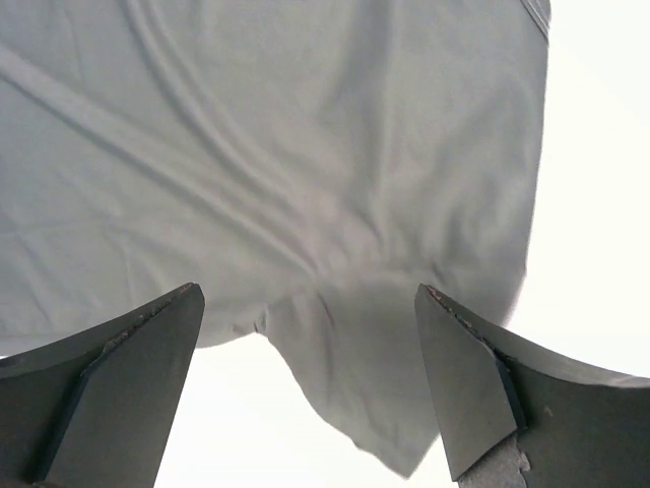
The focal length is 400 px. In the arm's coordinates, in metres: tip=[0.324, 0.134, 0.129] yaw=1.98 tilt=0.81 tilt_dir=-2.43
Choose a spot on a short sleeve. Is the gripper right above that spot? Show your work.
Short sleeve: at (386, 398)
Spot straight below the gripper: (369, 255)
Offset right in the image ≈ 0.014 m
Offset up in the image ≈ -0.099 m
Image right, in the arm's axes = (cos(yaw), sin(yaw)) = (cos(1.98), sin(1.98)) = (-0.398, 0.917)
Image up, in the arm's axes = (-sin(yaw), cos(yaw)) = (-0.917, -0.398)
Move = offset right × image right + offset up × image up = 0.014 × (-0.398, 0.917) + (-0.099) × (-0.917, -0.398) = (0.085, 0.052) m
Goal = tip + move = (0.324, 0.134) + (0.085, 0.052) = (0.409, 0.186) m
Length of the move = √(0.085² + 0.052²) = 0.100 m
Lined up (within 0.02 m)? 0.100 ≥ 0.02, so no
